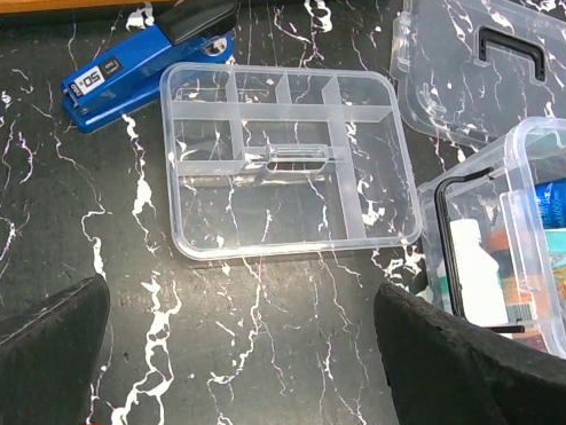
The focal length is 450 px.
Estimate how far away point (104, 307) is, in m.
0.15
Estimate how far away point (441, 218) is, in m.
0.31
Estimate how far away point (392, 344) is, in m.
0.13
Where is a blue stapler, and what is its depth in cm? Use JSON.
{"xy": [120, 80], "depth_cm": 32.0}
